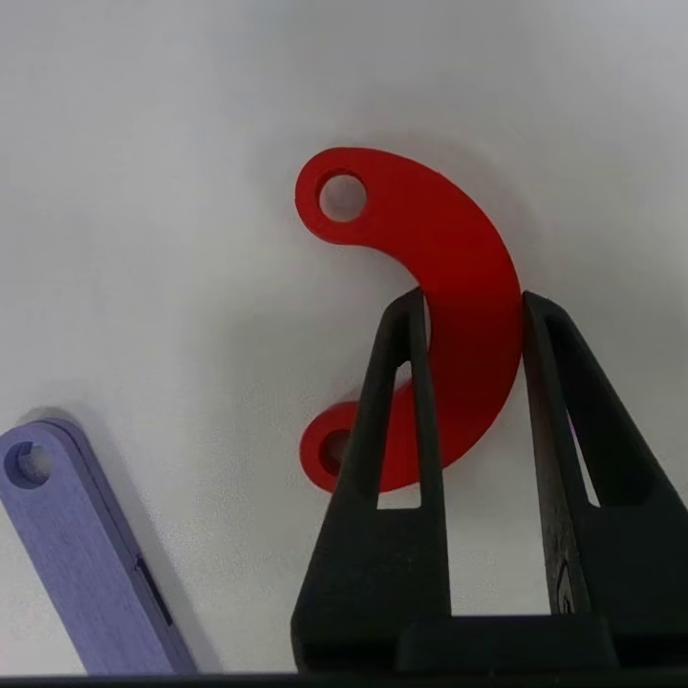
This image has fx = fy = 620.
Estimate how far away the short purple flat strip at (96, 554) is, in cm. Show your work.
True size ≈ 2.1 cm
Opposite edges: (41, 581), (134, 536)
Apparent size = √((134 − 41)² + (581 − 536)²) = 103 px
Distance from the camera = focal length × true size ÷ apparent size = 620 × 2.1 ÷ 103 = 12.6 cm
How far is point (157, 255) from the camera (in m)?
0.133
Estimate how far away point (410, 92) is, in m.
0.130
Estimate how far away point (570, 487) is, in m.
0.080
